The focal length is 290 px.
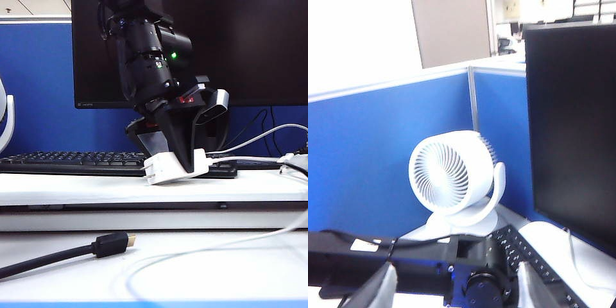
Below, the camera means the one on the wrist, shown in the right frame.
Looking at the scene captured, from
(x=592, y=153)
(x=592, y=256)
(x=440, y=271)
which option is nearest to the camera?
(x=440, y=271)

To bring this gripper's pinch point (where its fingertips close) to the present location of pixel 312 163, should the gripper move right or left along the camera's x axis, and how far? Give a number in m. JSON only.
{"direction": "left", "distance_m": 0.312}

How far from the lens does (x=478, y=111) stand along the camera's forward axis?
2.692 feet

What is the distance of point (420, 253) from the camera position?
0.330 m

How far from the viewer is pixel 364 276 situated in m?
0.337

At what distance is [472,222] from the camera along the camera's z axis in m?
0.733

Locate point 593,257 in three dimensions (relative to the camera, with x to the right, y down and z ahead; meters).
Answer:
(0.290, 0.230, 0.630)

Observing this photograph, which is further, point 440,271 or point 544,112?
point 544,112

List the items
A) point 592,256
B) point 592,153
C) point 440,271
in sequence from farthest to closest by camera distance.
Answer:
point 592,256 → point 592,153 → point 440,271

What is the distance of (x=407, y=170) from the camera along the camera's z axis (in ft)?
2.567

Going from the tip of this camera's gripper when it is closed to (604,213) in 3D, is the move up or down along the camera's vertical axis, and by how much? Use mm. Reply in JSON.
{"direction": "down", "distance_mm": 61}

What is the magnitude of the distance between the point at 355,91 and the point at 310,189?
9.09 inches

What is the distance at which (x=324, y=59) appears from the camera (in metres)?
1.837

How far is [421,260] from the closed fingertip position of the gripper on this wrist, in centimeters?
24.2

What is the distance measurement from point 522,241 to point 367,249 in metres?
0.425

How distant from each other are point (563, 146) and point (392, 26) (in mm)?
1833

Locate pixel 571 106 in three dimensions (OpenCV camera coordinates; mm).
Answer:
(171, -74, 442)

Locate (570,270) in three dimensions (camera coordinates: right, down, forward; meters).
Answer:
(0.229, 0.248, 0.606)

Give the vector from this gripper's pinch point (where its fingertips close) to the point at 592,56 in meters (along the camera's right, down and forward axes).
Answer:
(0.180, -0.170, 0.293)

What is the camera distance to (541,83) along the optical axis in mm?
476

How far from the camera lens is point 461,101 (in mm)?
822

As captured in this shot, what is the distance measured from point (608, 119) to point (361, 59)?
72.46 inches

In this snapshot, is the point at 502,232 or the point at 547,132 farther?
the point at 502,232

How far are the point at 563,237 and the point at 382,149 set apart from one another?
0.490m

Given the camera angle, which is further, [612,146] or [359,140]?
[359,140]

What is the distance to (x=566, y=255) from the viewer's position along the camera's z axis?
0.646 metres

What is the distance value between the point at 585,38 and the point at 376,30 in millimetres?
1831
